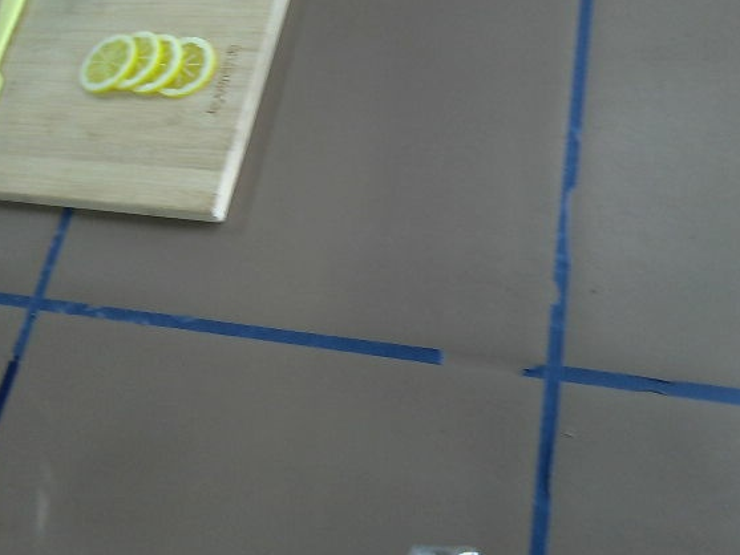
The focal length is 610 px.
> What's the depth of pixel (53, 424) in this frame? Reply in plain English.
Roughly 0.452 metres.
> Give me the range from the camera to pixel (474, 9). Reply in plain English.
Roughly 0.503 metres from the viewpoint.
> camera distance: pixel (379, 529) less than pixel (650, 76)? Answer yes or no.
yes
